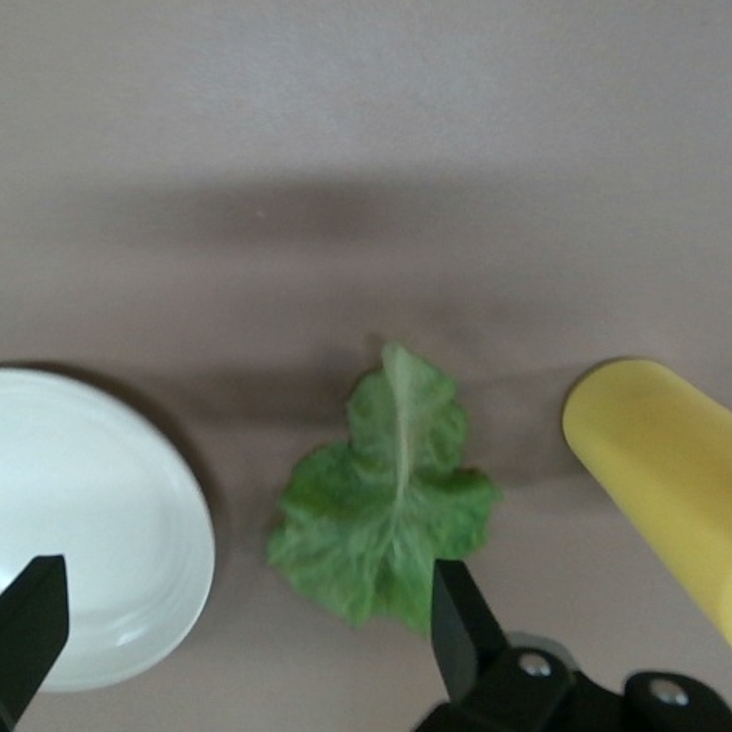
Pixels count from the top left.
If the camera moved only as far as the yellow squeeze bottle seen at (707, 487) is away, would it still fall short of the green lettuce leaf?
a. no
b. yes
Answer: b.
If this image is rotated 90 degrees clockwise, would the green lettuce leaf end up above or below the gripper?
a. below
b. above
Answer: a.
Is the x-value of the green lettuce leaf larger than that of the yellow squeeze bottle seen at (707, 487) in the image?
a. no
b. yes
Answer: a.
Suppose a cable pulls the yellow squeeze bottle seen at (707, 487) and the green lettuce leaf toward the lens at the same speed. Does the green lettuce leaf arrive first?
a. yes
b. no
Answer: b.
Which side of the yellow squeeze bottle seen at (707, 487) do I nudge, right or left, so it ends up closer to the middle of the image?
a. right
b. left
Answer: a.
